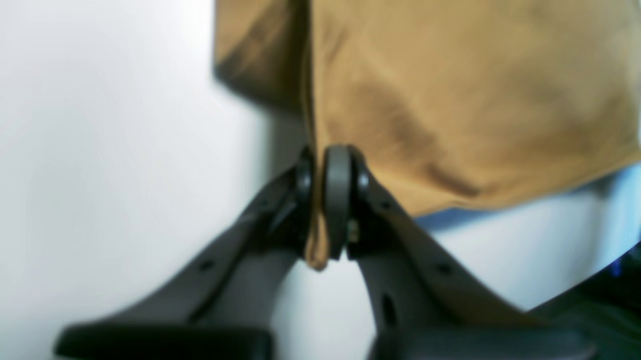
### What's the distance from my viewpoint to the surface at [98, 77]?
11.7 cm

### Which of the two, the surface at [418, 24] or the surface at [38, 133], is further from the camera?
the surface at [418, 24]

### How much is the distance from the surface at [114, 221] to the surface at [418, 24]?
20.6 cm

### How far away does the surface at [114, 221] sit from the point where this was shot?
12.8 cm

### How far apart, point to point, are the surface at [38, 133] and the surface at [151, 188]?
4.7 cm

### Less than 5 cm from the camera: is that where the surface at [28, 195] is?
no

